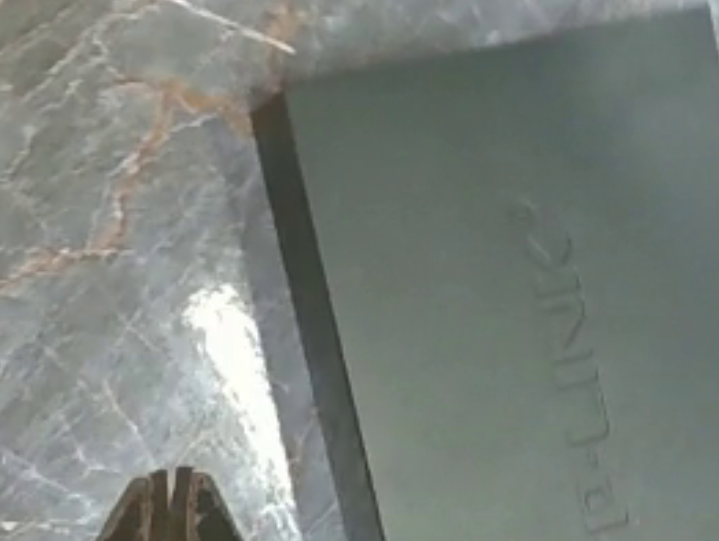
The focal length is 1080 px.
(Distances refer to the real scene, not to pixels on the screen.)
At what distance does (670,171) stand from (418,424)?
80 millimetres

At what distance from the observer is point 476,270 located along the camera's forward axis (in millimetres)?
230

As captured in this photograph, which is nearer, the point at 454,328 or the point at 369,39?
the point at 454,328

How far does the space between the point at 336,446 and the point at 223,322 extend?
0.120ft

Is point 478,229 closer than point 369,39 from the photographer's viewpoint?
Yes

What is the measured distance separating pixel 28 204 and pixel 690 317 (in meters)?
0.145

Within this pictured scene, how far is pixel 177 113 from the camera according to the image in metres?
0.234

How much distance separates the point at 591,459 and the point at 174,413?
90 millimetres

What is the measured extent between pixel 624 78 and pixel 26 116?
0.420 ft

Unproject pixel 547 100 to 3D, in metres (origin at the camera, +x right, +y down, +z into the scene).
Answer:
(0.038, -0.035, 0.240)

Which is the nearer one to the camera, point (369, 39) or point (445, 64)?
point (445, 64)

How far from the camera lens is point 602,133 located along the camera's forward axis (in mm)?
244

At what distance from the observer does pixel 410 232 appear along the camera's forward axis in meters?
0.226

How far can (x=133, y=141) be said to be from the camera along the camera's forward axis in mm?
230

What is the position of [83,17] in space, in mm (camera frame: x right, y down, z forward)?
(-59, -54, 227)

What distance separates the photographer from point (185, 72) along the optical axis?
0.772ft

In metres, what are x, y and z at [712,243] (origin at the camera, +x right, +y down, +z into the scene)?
(0.076, -0.005, 0.251)

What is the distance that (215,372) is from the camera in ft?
0.765

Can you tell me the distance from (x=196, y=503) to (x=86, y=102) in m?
0.121

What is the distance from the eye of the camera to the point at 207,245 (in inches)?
9.23

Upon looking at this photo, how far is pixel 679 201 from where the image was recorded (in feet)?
0.817
